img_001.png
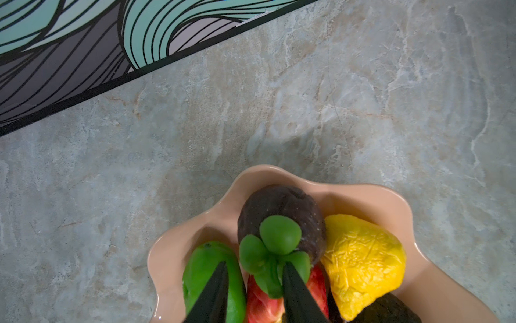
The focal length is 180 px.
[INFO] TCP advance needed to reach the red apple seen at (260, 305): 0.01 meters
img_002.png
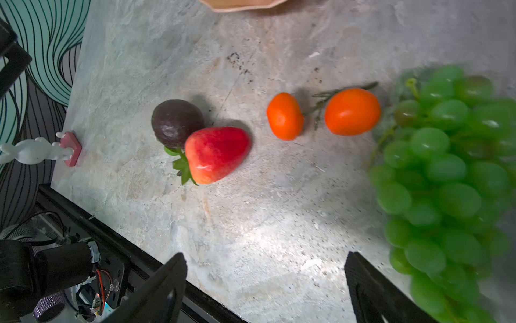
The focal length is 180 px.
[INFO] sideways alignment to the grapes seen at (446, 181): right: 0.11 meters
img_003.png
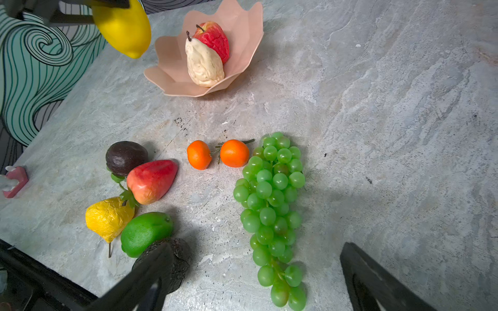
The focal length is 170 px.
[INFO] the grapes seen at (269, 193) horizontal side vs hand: right
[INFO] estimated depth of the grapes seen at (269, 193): 0.19 meters
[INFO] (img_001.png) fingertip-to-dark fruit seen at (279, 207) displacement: right: 0.02 meters; up: 0.02 meters; forward: 0.03 meters
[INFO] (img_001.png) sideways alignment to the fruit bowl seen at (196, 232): left: 0.05 meters
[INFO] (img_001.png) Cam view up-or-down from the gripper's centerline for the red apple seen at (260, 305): down
